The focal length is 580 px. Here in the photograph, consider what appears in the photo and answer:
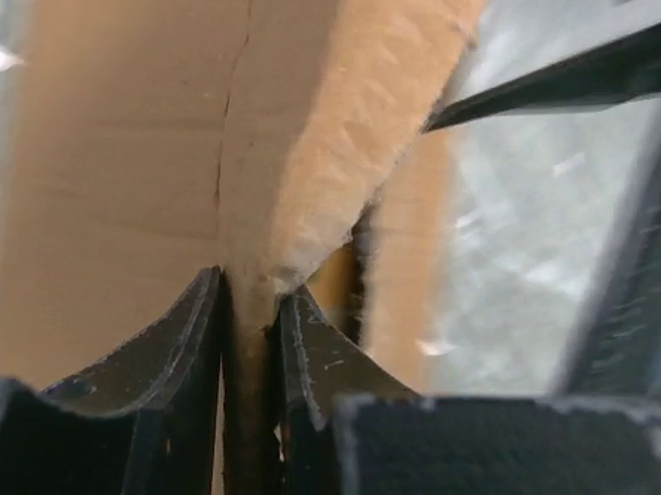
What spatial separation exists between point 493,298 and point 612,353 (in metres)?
0.131

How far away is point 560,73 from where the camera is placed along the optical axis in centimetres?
17.5

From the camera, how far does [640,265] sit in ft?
1.625

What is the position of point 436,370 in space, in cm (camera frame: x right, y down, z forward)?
(6.9, 8.0, 39.3)

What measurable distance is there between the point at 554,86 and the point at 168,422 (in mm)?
153

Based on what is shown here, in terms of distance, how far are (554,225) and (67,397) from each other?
426 mm

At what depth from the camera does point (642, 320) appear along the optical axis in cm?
49.4

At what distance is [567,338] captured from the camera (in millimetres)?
455

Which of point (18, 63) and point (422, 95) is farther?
point (18, 63)

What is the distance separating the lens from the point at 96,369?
8.2cm

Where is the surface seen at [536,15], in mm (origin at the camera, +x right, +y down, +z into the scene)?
(153, -173, 437)

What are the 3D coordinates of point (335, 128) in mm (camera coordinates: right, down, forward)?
(1, -26, 126)

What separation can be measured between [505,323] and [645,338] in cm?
15.0

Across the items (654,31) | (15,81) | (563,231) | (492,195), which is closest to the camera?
(654,31)

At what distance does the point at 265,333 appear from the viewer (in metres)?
0.120

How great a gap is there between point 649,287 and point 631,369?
68 mm

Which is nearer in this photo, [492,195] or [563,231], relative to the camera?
[492,195]

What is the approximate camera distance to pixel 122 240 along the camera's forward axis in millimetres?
192

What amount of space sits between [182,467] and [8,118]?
241 millimetres

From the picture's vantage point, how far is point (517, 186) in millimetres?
428

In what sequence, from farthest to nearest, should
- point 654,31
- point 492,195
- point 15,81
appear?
1. point 492,195
2. point 15,81
3. point 654,31

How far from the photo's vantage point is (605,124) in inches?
18.67
